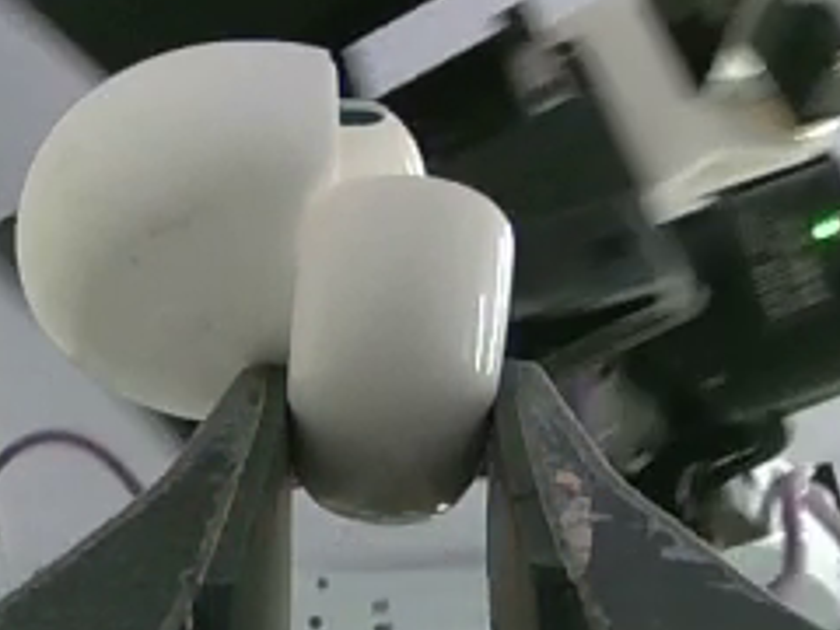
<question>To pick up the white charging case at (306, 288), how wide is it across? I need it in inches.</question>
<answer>0.8 inches.</answer>
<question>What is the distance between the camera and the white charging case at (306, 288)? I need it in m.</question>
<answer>0.128 metres.</answer>
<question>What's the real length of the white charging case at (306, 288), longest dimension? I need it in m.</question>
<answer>0.033 metres.</answer>
